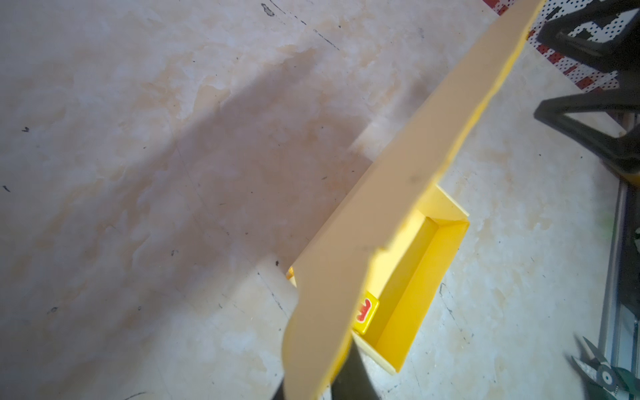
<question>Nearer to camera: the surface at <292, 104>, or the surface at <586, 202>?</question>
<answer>the surface at <292, 104></answer>
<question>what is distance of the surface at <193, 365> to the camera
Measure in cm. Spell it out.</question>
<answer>seventeen centimetres</answer>
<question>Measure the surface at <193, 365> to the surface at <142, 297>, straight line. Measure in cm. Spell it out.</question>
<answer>six centimetres</answer>
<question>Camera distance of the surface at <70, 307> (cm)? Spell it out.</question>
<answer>sixteen centimetres</answer>
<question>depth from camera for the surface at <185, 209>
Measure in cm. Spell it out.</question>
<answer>twenty centimetres</answer>
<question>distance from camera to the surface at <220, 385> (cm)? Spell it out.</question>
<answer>seventeen centimetres</answer>
